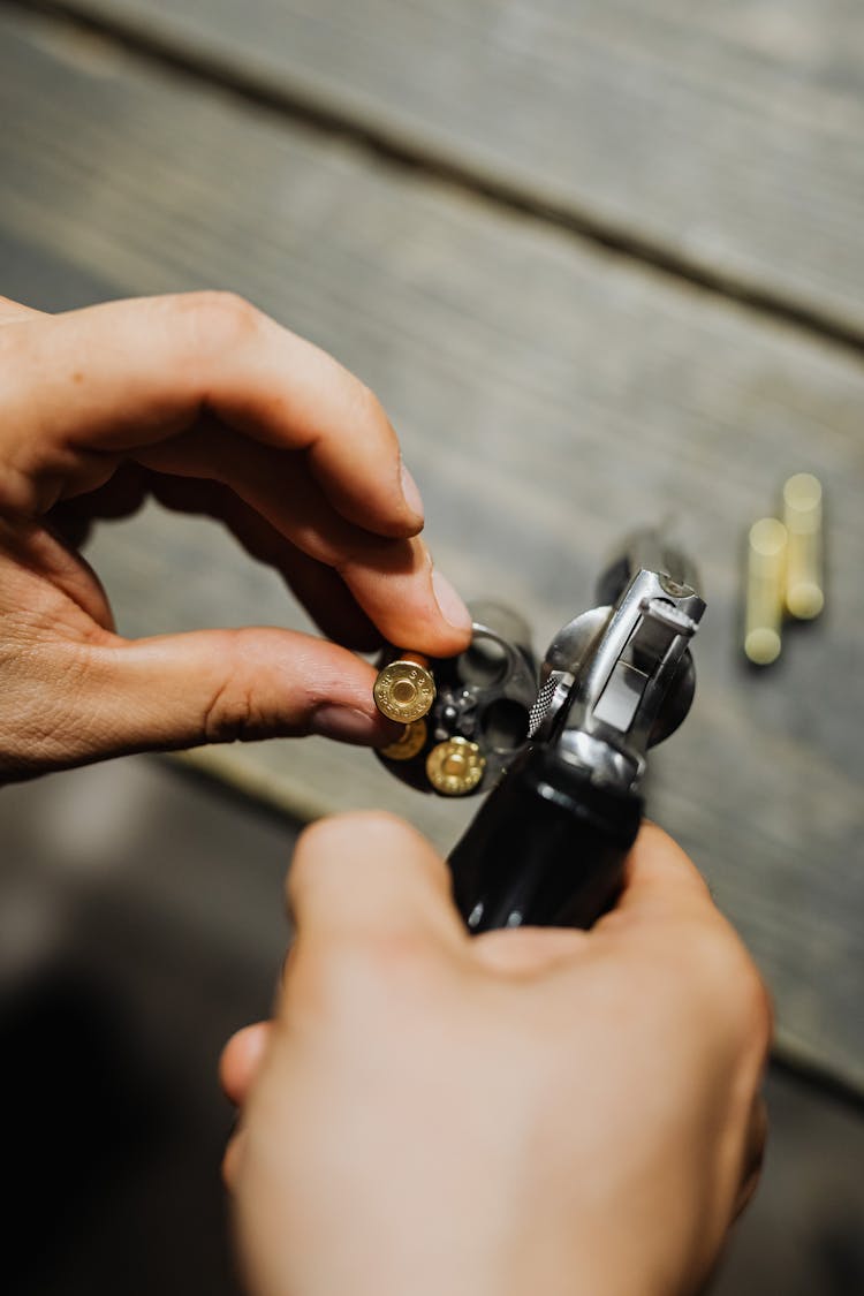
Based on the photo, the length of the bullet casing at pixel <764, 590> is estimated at 31 millimeters.
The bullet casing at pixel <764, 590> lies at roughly 248 millimeters from the camera.
